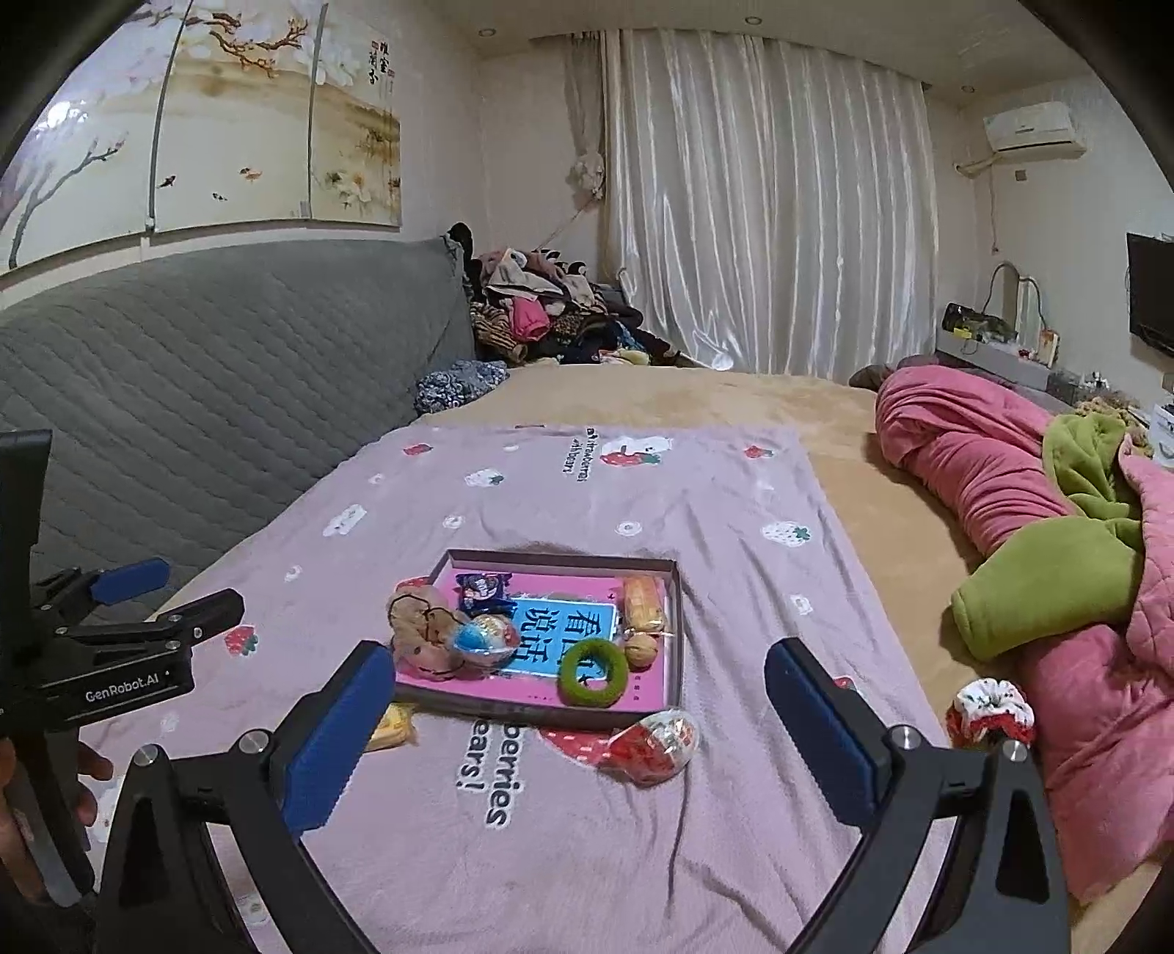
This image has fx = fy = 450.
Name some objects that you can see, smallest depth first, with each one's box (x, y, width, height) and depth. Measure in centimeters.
1. pink blanket: [83, 423, 861, 531]; 28.0 cm
2. red wrapped snack: [599, 709, 101, 77]; 31.7 cm
3. yellow wrapped snack: [365, 702, 51, 50]; 36.1 cm
4. shallow rectangular box: [395, 550, 290, 180]; 41.4 cm
5. green ring: [557, 638, 72, 69]; 44.2 cm
6. yellow wrapped snack: [624, 576, 42, 59]; 47.8 cm
7. blue card: [500, 597, 118, 82]; 50.0 cm

